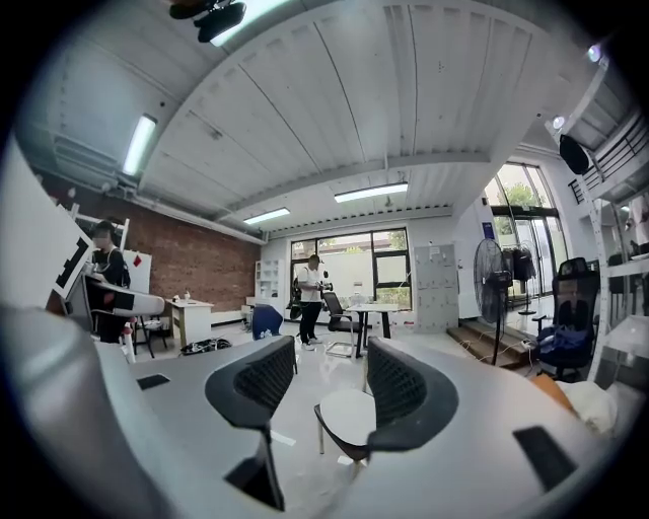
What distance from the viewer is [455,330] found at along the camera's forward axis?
2.879m

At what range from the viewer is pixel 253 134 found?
1852mm

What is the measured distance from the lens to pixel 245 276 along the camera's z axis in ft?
18.391

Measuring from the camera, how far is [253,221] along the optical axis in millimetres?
4046

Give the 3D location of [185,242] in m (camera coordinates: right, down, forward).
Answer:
(-4.196, -0.517, 3.604)

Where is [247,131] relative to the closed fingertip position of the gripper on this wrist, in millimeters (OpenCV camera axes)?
(-1187, -2010, 1671)

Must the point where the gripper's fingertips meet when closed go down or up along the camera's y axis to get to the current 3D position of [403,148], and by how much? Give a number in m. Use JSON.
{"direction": "up", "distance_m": 1.975}

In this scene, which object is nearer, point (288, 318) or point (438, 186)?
point (438, 186)

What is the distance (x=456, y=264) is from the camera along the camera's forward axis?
11.175ft

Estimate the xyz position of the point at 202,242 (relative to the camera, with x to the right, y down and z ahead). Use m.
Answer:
(-3.954, -0.555, 4.109)

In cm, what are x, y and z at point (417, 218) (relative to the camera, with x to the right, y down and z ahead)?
(285.9, -132.2, 438.1)

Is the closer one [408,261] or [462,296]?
[462,296]

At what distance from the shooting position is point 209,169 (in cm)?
240.4

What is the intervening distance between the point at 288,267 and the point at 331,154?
14.950ft

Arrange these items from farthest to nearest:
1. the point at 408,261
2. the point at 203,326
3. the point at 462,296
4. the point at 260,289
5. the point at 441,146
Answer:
the point at 260,289 → the point at 408,261 → the point at 462,296 → the point at 203,326 → the point at 441,146

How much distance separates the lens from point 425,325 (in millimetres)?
3435

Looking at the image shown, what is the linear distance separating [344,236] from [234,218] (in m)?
3.850

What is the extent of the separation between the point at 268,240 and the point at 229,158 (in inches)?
169.88

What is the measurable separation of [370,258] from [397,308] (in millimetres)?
2758

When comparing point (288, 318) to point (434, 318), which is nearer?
point (434, 318)

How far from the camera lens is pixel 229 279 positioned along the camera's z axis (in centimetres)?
494.3

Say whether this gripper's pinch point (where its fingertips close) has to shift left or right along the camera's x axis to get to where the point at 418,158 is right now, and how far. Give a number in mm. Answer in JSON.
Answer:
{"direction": "right", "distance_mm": 1632}

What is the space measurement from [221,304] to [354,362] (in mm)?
4613

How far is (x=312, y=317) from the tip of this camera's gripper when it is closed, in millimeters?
3429

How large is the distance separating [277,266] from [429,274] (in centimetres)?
497.9

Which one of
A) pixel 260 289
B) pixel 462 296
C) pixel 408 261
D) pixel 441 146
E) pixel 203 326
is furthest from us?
pixel 260 289

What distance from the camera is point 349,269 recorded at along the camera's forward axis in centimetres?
536.6
